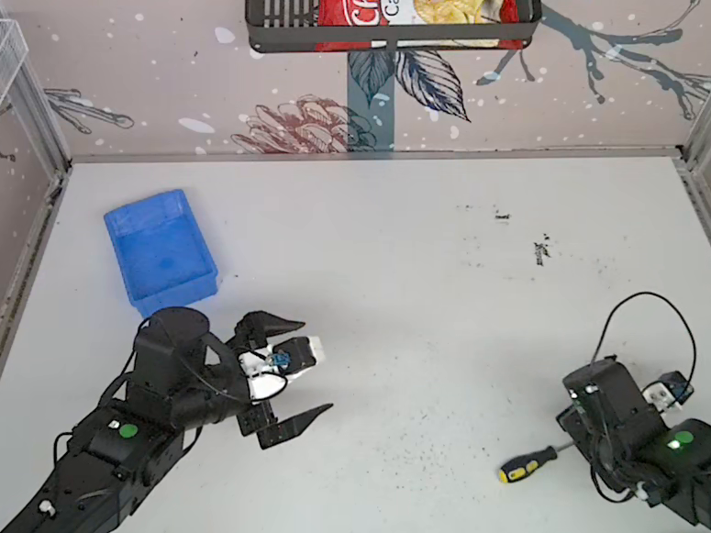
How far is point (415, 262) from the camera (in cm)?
107.3
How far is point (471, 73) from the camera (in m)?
1.16
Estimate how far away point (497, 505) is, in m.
0.84
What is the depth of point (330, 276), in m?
1.07
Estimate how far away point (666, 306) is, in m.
0.72
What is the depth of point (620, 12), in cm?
106.7
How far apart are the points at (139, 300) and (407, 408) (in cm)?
41.4
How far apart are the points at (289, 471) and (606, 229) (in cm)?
65.6
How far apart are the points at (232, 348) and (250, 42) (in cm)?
44.0
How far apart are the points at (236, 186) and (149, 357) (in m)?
0.65
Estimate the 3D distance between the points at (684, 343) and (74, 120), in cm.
103.7
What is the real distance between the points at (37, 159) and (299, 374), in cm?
80.6
